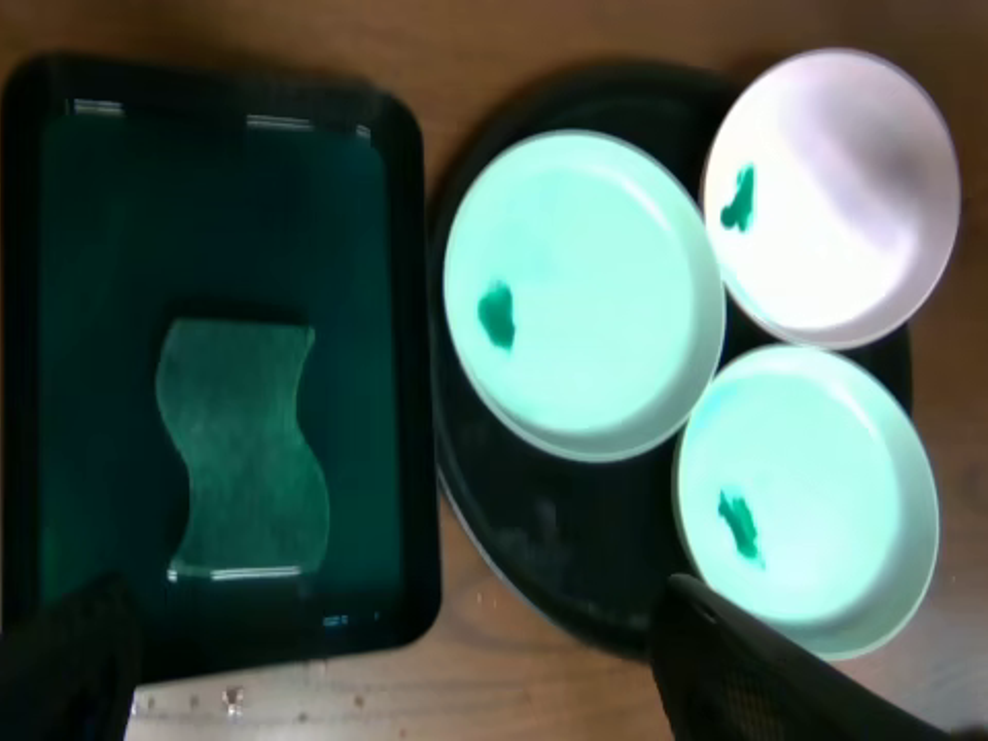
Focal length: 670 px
<question>Would a person facing the camera need to reach to their left to get the green sponge?
[A] yes
[B] no</question>
<answer>[B]</answer>
<question>Is the green sponge in the direction the gripper goes when it moves left in the camera image?
[A] yes
[B] no</question>
<answer>[A]</answer>
